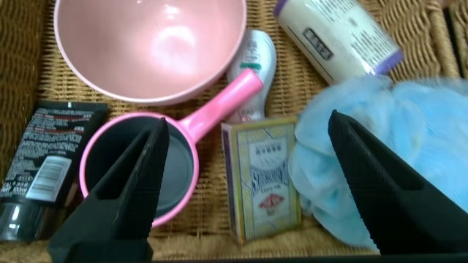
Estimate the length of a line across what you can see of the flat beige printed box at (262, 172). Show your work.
Actual span ≈ 9.3 cm
Edges: (258, 121), (269, 235)
Span in the image = √((269 − 258)² + (235 − 121)²) = 115 px
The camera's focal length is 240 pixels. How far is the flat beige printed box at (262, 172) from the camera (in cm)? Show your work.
Distance = focal length × actual span ÷ span in the image = 240 × 9.3 ÷ 115 = 19.4 cm
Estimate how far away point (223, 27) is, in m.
0.225
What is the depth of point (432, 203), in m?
0.070
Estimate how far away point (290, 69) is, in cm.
25.6
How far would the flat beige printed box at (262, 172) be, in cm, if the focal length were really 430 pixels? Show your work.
Distance = focal length × actual span ÷ span in the image = 430 × 9.3 ÷ 115 = 34.8 cm
